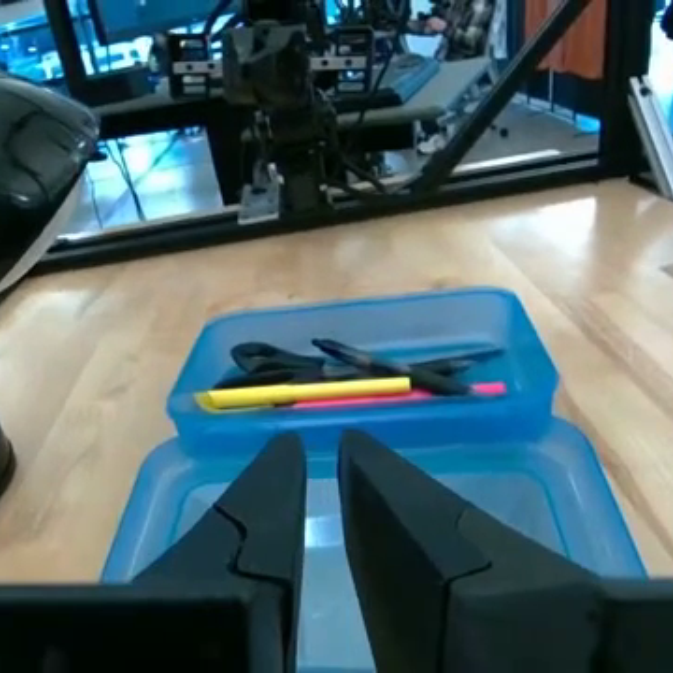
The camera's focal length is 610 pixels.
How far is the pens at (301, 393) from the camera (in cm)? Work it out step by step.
True span: about 12.6 cm
Edge pixels: (197, 401), (409, 385)
Span in the image = sqrt((409 - 197)^2 + (401 - 385)^2) = 213 px
Depth = focal length * true span / span in the image = 610 * 12.6 / 213 = 36.1 cm
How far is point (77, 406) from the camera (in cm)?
43.9
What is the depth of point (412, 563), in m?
0.069
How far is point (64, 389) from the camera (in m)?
0.462
